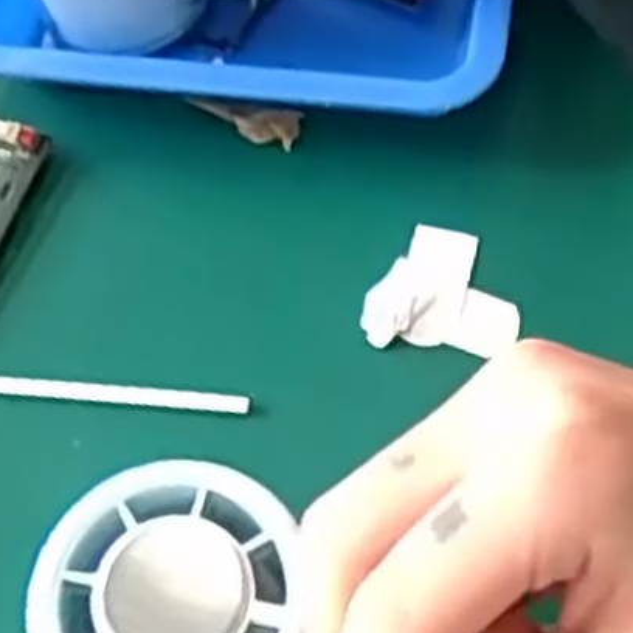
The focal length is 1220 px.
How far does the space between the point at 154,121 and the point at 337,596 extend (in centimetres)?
19.9

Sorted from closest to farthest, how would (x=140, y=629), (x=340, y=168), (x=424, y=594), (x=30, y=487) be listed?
(x=424, y=594), (x=140, y=629), (x=30, y=487), (x=340, y=168)

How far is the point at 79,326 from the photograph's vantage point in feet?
1.169

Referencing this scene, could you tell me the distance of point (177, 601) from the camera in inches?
10.15

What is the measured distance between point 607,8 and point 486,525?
204 mm

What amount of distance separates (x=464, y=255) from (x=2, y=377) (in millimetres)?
135

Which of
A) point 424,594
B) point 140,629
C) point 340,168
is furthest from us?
point 340,168

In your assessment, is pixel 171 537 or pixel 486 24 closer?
pixel 171 537

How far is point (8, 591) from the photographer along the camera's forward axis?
1.067 feet

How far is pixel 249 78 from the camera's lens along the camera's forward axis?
360mm

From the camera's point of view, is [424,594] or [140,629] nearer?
[424,594]

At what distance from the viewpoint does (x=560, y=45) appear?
36.9 cm

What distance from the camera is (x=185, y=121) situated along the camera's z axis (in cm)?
38.6

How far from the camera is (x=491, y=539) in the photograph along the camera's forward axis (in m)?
0.209

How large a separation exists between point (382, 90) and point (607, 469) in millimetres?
176

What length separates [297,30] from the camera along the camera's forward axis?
0.399 meters

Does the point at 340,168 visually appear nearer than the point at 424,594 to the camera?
No

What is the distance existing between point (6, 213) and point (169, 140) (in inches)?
2.12

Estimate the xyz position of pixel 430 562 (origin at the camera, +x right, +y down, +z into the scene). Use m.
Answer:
(0.020, 0.042, 0.212)

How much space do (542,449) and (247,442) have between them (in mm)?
139

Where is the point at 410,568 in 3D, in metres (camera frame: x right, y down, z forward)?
(0.016, 0.044, 0.214)

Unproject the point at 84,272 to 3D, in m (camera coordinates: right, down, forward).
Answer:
(-0.068, -0.013, 0.365)

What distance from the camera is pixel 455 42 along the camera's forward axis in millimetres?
387
